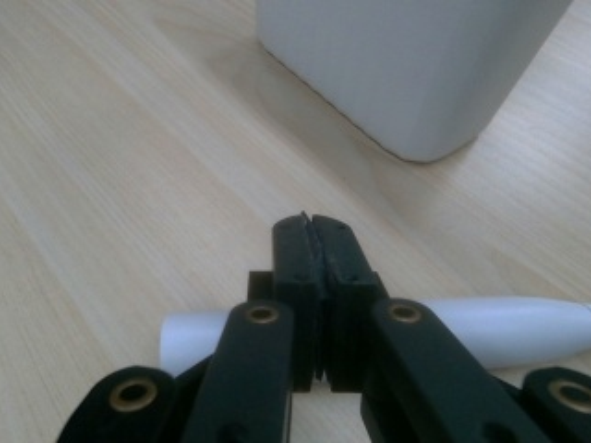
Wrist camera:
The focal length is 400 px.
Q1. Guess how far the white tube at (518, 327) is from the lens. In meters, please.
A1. 0.135

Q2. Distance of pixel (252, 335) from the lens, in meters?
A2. 0.065

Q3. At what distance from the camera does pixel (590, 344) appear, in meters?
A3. 0.153

